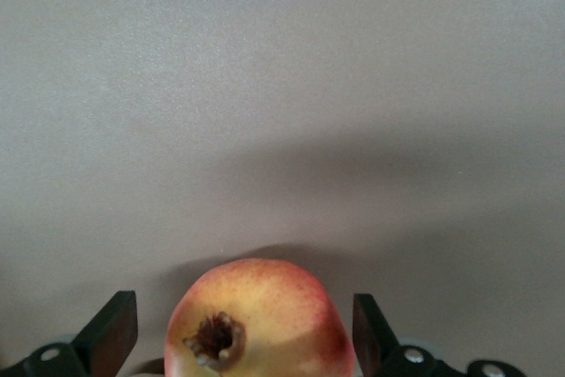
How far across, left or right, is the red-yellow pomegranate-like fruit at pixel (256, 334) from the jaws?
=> 0.5 cm right
